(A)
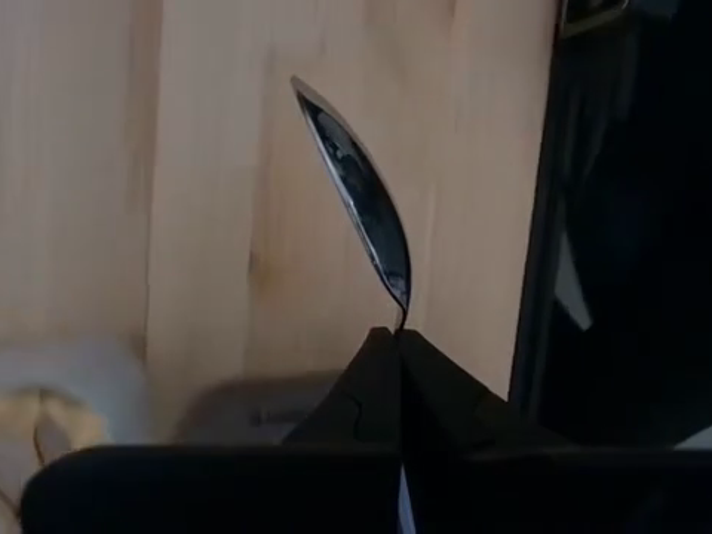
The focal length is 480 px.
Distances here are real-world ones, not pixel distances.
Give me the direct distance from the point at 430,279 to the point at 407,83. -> ~10.4 cm
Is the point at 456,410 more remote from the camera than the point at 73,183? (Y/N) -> N
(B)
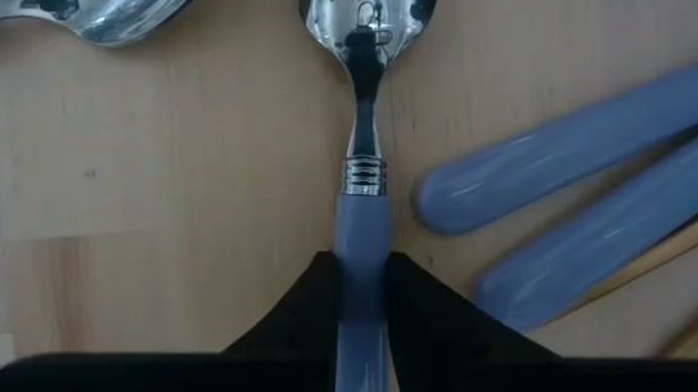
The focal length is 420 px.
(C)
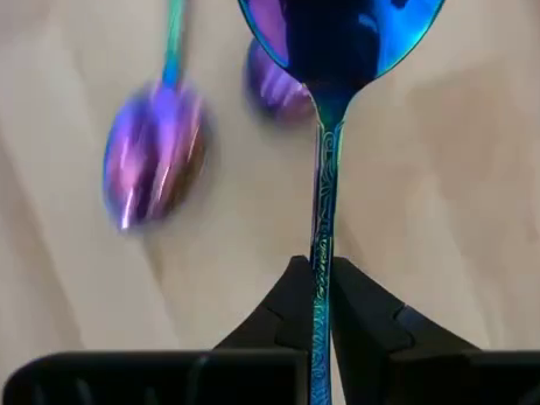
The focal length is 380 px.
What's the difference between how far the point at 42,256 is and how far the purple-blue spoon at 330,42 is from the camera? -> ~10.0 cm
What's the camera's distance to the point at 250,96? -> ~17.5 cm
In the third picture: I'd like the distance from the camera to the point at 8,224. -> ~18.5 cm
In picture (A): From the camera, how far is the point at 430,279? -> ~26.6 cm
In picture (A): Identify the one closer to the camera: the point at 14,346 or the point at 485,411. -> The point at 485,411
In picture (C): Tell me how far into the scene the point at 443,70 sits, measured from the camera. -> ~16.9 cm
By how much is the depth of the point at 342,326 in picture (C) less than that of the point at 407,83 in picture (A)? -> 16.2 cm
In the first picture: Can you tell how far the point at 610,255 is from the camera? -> ~28.4 cm
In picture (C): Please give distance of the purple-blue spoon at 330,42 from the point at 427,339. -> ~6.4 cm
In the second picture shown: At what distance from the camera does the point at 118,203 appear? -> ~8.7 cm
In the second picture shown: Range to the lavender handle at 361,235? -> ~8.7 cm
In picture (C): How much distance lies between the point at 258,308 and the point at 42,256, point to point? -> ~15.5 cm
